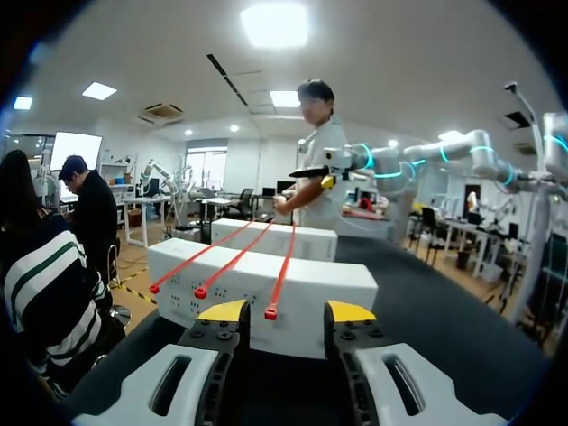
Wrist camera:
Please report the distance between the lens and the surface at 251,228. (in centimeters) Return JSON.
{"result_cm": 39.8}
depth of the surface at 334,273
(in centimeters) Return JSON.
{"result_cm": 19.1}
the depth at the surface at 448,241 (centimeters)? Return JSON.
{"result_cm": 277.9}
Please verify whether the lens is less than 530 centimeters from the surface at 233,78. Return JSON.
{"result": true}
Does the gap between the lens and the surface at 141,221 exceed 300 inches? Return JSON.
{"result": false}
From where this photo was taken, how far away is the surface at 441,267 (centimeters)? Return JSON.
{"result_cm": 231.6}
